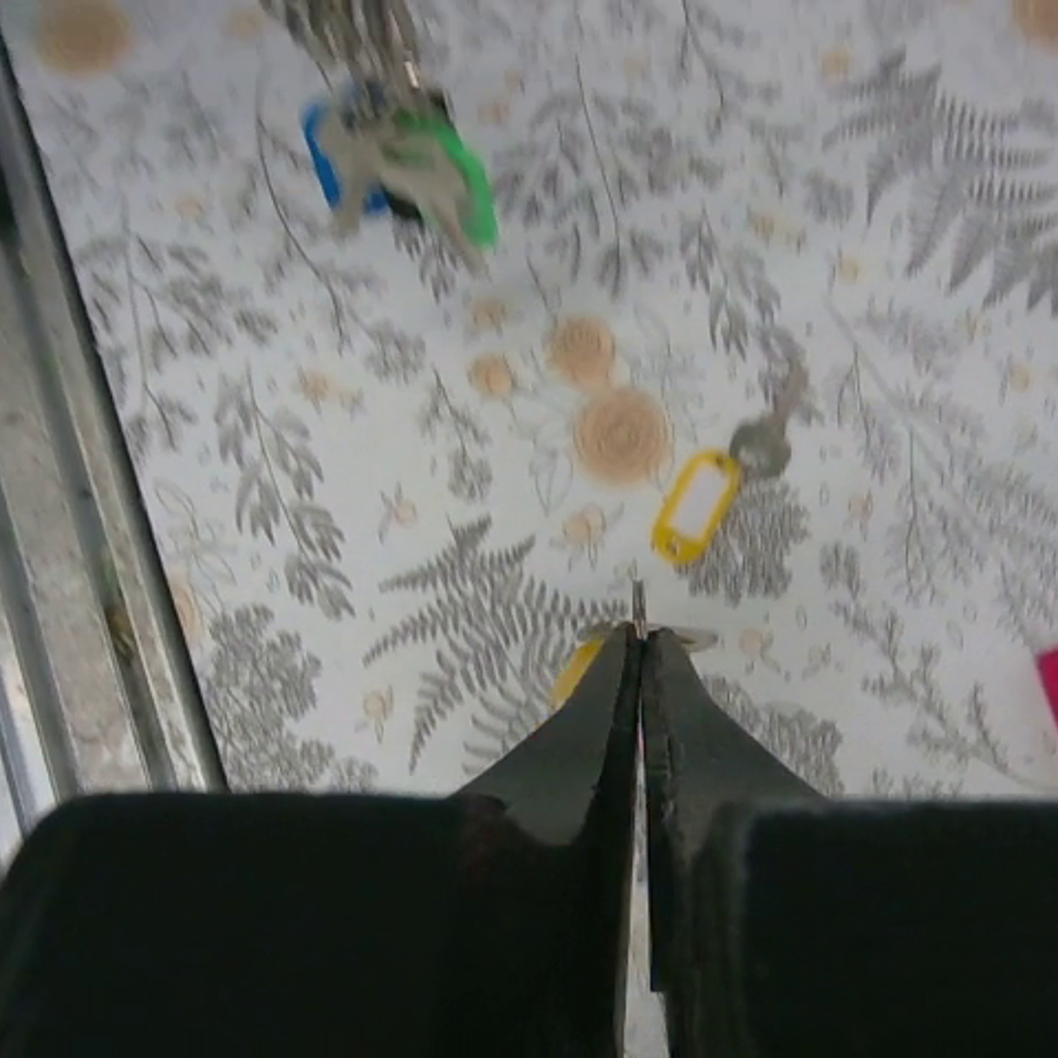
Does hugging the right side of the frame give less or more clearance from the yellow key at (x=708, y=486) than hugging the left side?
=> Less
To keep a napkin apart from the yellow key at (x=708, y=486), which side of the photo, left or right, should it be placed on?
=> Left
